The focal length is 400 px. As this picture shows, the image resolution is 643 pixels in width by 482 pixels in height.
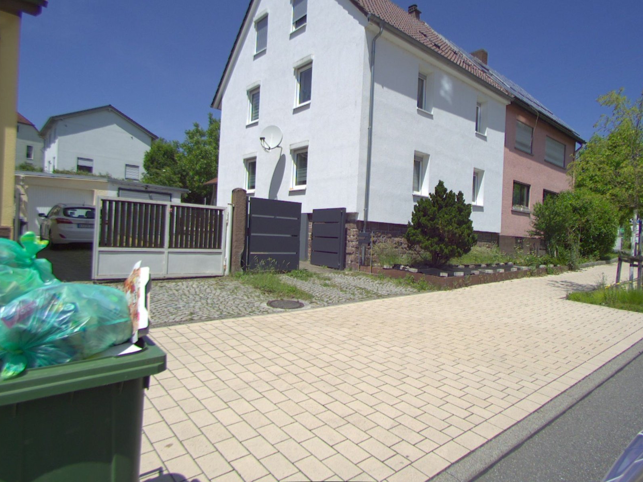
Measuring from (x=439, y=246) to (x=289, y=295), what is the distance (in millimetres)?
5372

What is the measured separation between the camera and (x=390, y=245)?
496 inches

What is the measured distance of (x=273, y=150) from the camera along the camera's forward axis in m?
14.9

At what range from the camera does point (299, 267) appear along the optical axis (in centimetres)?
1144

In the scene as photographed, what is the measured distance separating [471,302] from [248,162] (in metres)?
11.6

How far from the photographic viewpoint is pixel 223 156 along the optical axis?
18.2 meters

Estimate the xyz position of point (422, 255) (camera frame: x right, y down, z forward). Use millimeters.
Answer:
(3420, 461, 13431)

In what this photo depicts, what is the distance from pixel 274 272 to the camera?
9148 millimetres

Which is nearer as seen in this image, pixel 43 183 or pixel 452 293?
pixel 452 293

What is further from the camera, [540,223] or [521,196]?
[521,196]

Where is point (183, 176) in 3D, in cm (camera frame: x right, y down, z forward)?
(-1354, -610, 3936)

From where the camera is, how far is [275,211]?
9.97 metres

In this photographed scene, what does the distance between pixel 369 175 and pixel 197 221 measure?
531 centimetres

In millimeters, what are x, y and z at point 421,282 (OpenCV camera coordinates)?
(2412, 972, 9578)

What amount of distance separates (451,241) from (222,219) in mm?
6342

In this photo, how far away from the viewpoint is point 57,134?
132 ft

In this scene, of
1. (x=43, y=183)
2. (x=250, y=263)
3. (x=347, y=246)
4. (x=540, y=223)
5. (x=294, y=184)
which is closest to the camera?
(x=250, y=263)

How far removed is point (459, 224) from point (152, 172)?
3468 cm

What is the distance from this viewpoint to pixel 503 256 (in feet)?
54.1

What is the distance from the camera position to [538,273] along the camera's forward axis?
12798mm

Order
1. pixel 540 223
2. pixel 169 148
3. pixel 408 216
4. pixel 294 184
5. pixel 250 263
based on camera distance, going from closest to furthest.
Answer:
pixel 250 263 < pixel 408 216 < pixel 294 184 < pixel 540 223 < pixel 169 148

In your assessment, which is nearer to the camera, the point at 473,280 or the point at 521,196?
the point at 473,280

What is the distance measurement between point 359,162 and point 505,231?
9.36m
